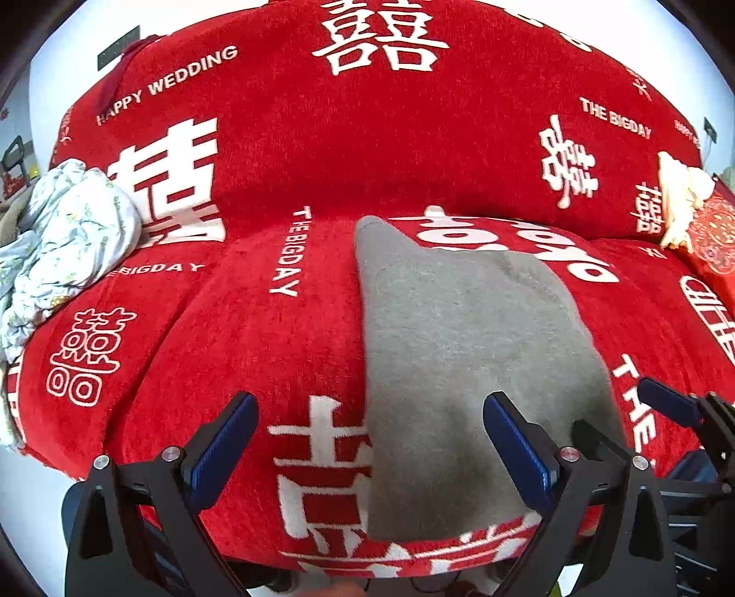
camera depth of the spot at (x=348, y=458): 0.19 m
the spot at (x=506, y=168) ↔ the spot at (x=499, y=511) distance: 0.54 m
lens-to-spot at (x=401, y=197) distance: 0.49 m
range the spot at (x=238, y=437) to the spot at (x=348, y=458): 0.12 m
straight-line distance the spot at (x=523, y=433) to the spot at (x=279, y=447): 0.17 m
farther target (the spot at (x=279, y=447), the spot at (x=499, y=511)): The spot at (x=279, y=447)
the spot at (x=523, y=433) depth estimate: 0.08 m
